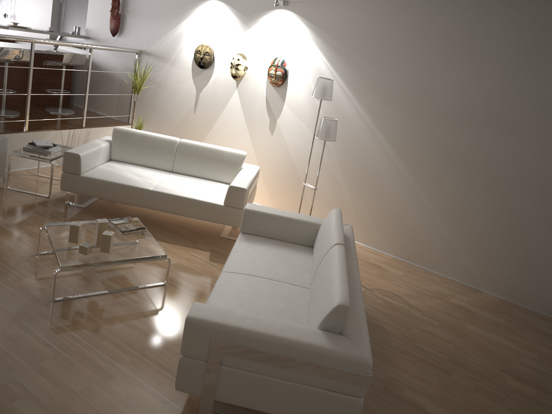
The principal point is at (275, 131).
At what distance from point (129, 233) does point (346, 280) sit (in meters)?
1.88

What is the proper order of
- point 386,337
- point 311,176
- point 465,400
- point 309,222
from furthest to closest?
point 311,176
point 309,222
point 386,337
point 465,400

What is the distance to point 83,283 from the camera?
3.37 metres

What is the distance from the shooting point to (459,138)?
4.43 metres

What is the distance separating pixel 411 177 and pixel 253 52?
229 centimetres

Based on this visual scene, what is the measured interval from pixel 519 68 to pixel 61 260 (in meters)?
3.96

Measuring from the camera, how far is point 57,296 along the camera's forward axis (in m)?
3.16

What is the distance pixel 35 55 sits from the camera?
6542 millimetres

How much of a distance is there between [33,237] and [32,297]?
0.91 m

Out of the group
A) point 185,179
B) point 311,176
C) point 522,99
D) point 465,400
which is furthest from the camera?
point 311,176

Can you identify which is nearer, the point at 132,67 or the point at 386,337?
the point at 386,337

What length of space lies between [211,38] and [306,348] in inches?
171

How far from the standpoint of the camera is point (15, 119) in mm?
5730

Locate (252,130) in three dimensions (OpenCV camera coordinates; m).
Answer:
(-0.28, -0.01, 5.61)

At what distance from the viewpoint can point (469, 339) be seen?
355 centimetres

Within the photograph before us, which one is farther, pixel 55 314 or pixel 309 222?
pixel 309 222

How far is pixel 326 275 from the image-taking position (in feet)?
8.83

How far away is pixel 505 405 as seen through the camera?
2.89 m

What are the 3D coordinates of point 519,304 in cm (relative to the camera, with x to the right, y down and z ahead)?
(220, 156, 426)

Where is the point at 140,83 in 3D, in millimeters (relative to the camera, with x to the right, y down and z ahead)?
(-1651, -580, 5748)

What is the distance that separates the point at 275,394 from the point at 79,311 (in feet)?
4.96

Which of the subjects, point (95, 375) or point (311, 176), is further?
point (311, 176)

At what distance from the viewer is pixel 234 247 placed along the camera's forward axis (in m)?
3.50
